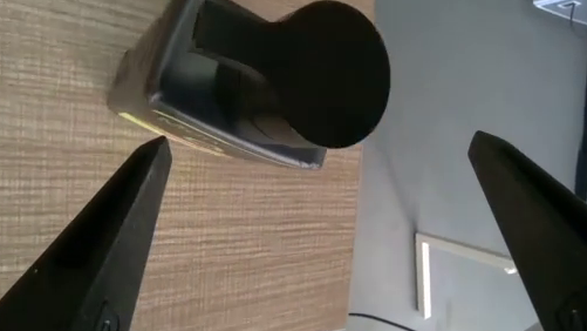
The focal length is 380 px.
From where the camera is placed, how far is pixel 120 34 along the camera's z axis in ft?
0.59

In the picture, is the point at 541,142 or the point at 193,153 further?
the point at 541,142

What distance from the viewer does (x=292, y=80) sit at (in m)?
0.08

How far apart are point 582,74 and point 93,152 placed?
2.35m

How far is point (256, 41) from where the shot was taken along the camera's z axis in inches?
2.95

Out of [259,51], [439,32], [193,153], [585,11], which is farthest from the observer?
[585,11]

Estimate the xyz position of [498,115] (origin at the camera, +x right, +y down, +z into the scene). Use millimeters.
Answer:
(842, -205, 1570)

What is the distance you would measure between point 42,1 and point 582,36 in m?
2.36

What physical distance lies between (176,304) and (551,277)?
0.17 m

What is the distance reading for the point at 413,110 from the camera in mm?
1321

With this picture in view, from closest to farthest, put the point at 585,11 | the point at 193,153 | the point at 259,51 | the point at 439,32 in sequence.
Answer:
1. the point at 259,51
2. the point at 193,153
3. the point at 439,32
4. the point at 585,11

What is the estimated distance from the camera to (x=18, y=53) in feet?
0.52

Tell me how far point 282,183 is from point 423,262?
129.5 cm

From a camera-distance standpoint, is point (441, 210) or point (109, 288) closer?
point (109, 288)

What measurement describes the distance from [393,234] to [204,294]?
1190 millimetres

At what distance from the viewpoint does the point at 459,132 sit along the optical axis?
1455 mm

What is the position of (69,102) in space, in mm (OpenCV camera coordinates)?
(-101, -28, 171)

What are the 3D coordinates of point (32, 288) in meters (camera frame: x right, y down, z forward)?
(-0.048, 0.023, 0.069)

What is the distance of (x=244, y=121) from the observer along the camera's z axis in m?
0.10

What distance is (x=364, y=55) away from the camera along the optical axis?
3.31 inches

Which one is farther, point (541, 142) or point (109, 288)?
point (541, 142)

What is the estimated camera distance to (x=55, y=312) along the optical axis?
6.6cm

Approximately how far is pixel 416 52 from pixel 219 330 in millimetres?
1285
